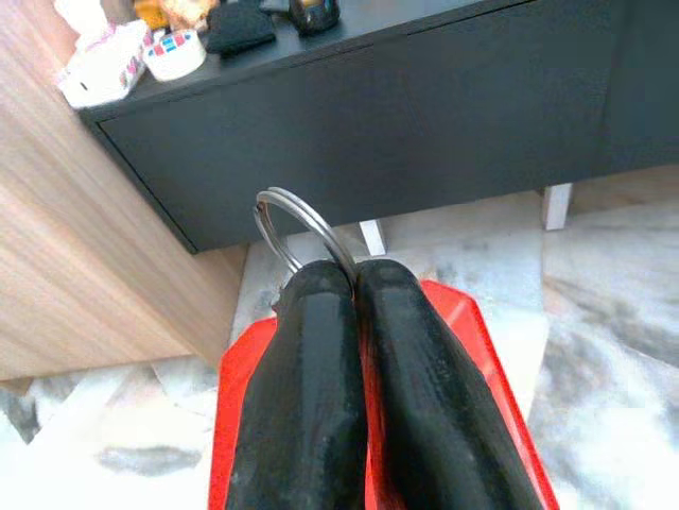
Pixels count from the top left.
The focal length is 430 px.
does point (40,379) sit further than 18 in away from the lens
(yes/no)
yes

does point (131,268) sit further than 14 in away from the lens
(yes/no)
yes

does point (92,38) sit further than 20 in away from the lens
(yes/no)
yes

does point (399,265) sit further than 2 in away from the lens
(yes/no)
yes

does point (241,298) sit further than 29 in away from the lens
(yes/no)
yes

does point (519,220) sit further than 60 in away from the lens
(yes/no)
no

